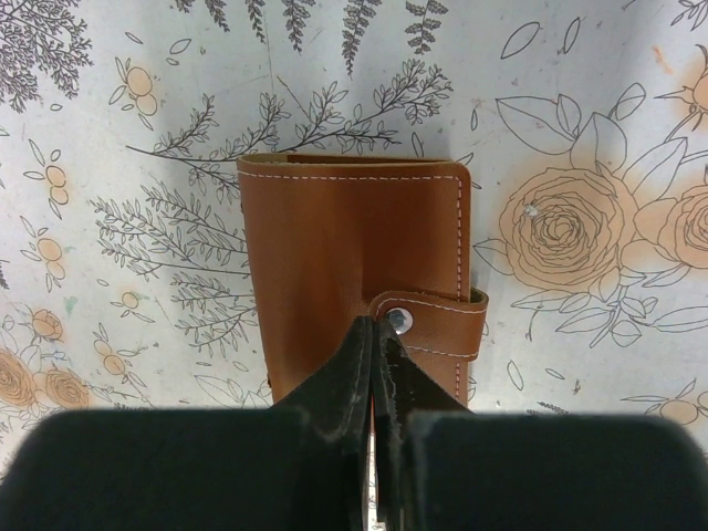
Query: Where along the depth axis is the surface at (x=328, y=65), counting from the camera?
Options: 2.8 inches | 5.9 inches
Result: 5.9 inches
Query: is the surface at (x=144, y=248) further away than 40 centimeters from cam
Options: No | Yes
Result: No
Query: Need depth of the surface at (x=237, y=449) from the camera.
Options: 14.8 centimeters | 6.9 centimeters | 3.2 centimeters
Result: 3.2 centimeters
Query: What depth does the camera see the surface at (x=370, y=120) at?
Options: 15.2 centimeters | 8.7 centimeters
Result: 15.2 centimeters
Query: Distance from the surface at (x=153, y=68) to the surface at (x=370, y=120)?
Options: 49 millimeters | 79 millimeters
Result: 79 millimeters
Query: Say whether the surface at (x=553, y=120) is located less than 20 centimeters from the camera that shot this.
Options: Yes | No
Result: Yes
